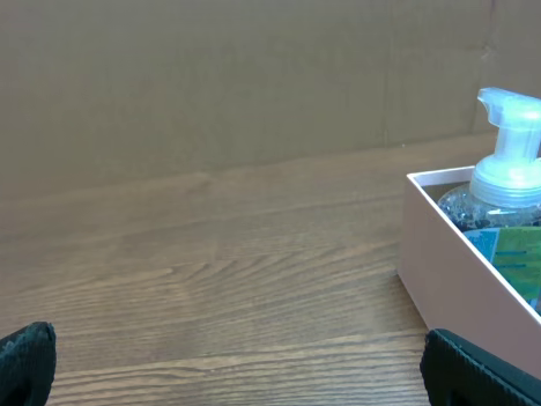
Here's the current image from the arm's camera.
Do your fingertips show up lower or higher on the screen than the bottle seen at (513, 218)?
lower
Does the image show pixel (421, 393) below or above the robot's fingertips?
below
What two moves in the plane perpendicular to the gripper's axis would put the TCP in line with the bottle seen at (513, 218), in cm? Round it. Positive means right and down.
17, 3
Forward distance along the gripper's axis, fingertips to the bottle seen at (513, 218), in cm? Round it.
13
